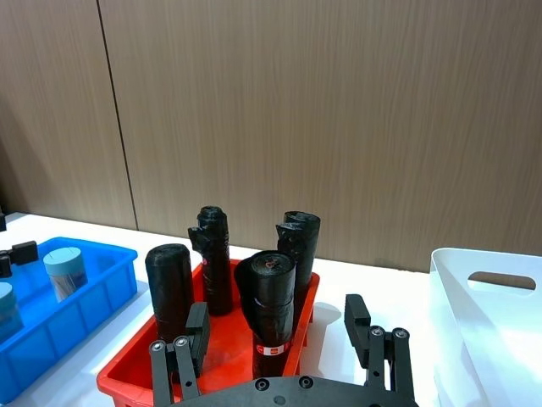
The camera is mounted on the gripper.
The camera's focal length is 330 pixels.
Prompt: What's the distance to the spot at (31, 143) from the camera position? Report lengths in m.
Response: It's 0.771 m away.

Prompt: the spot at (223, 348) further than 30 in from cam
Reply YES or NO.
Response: NO

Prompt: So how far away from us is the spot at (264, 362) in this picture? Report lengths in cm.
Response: I'd say 34.0 cm.

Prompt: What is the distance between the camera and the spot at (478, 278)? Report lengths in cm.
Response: 56.9 cm.

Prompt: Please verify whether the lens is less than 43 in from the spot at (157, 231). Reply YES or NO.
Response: YES

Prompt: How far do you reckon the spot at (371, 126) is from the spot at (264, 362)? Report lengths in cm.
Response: Roughly 38.6 cm.

